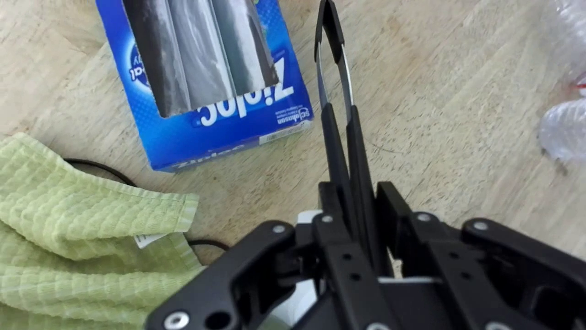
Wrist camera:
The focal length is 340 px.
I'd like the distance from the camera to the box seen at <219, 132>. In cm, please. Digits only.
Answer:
24.2
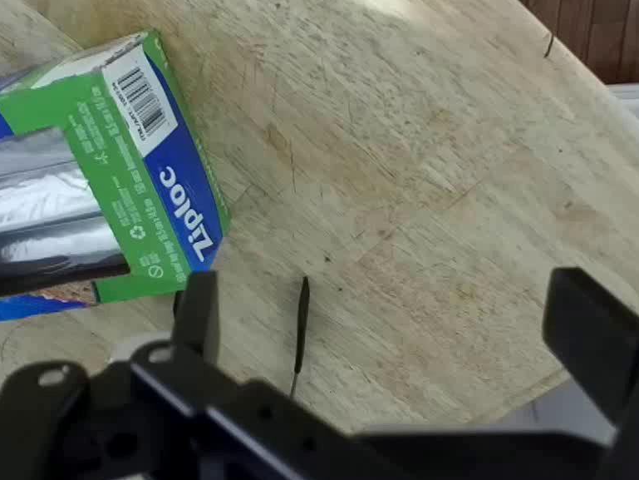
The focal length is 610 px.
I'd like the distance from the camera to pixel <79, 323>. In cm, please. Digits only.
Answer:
46.2
